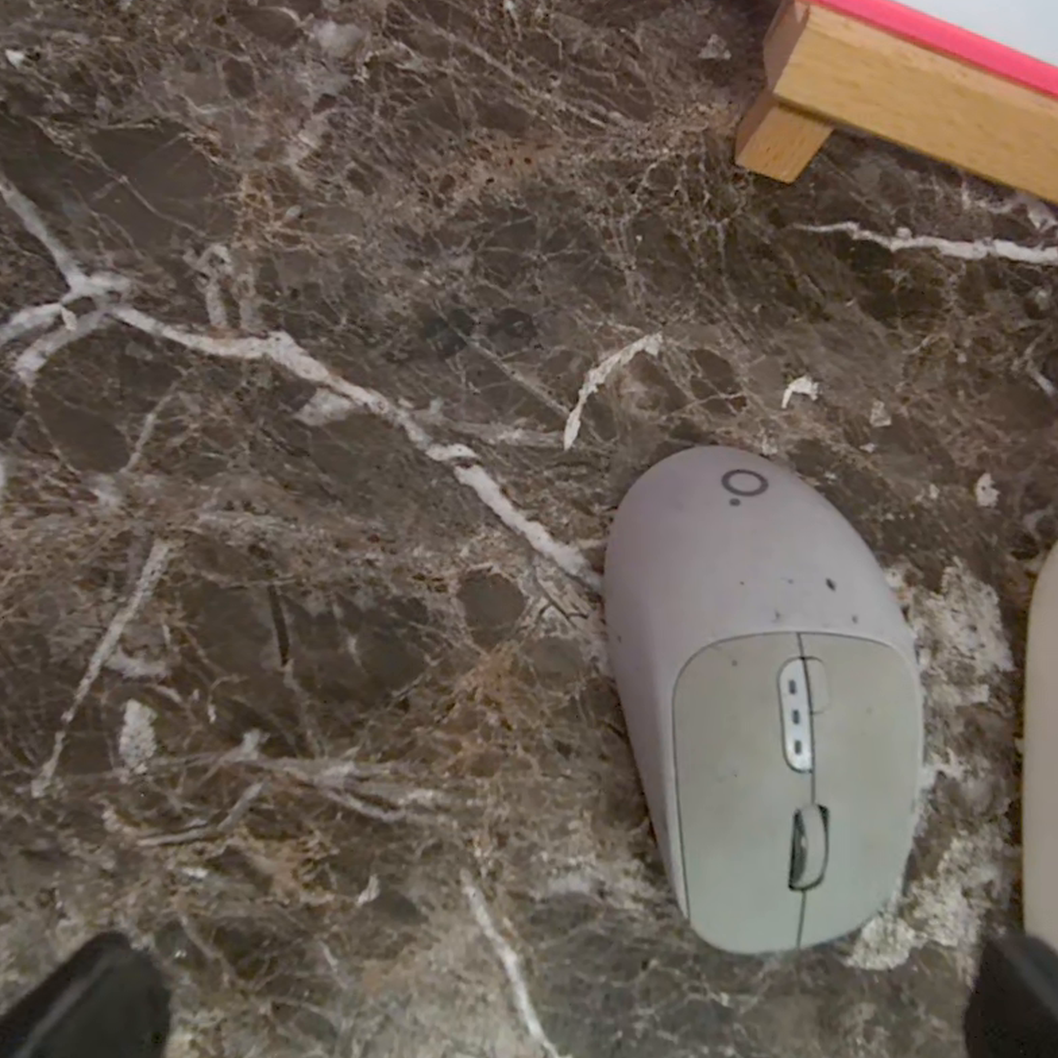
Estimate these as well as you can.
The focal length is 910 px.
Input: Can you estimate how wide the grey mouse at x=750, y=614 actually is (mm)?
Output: The grey mouse at x=750, y=614: about 64 mm.
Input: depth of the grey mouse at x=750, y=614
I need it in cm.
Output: Roughly 19.3 cm.
